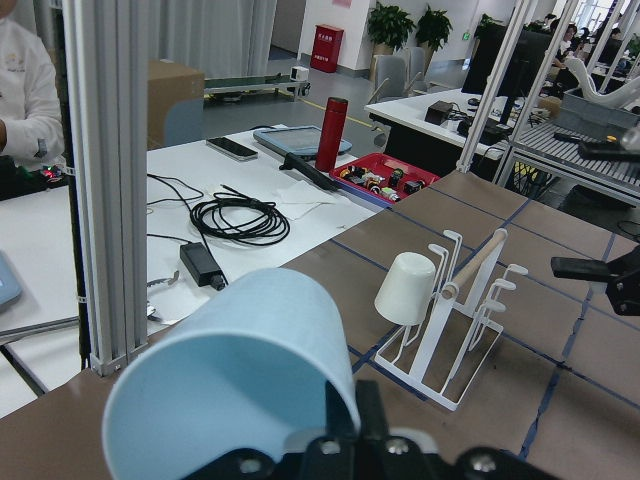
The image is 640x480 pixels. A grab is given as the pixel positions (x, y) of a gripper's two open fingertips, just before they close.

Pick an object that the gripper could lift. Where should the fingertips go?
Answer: [[433, 296], [456, 309]]

